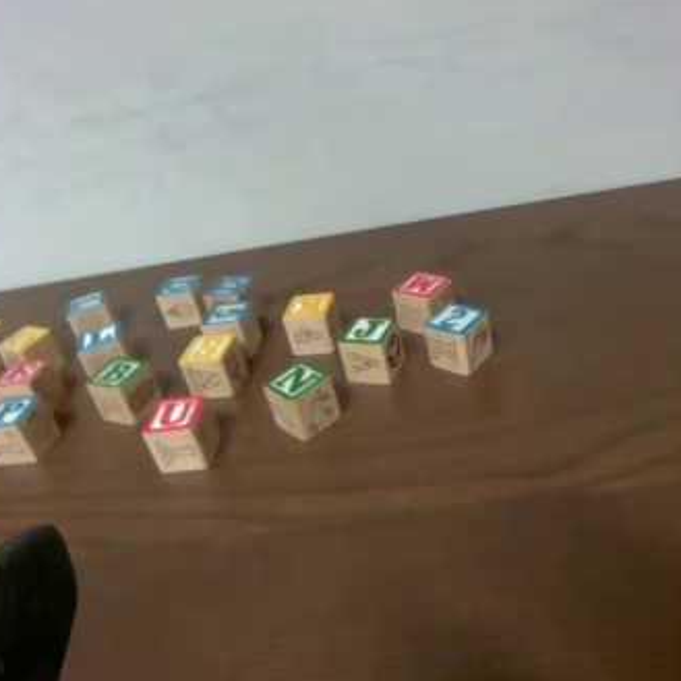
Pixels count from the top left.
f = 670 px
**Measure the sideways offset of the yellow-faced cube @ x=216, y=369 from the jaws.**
Something like 114 mm to the left.

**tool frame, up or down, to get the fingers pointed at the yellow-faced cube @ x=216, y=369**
It's down in the gripper's frame.

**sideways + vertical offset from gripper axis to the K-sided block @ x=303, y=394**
The gripper should go 52 mm to the left and 117 mm down.

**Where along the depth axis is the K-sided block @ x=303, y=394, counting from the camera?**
Maybe 371 mm.

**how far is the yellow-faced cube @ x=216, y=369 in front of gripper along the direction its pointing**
About 299 mm.

